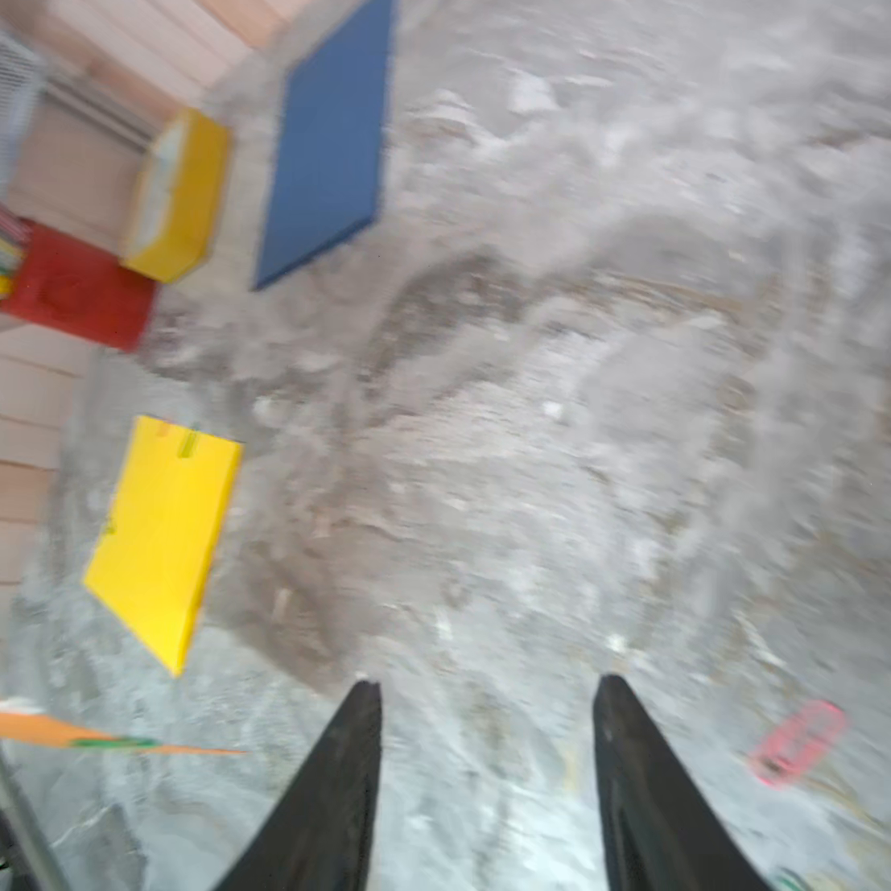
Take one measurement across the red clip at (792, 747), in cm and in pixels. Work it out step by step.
Real size ≈ 3.0 cm
Endpoints: (758, 779), (838, 707)
Apparent size = √((838 - 758)² + (779 - 707)²) = 108 px
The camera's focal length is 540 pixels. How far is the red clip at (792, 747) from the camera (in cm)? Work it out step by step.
Depth = focal length × real size / apparent size = 540 × 3.0 / 108 = 15.0 cm
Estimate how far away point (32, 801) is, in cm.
46.9
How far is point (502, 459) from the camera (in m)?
0.239
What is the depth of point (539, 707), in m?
0.201
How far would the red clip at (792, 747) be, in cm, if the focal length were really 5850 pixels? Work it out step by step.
Depth = focal length × real size / apparent size = 5850 × 3.0 / 108 = 162.5 cm
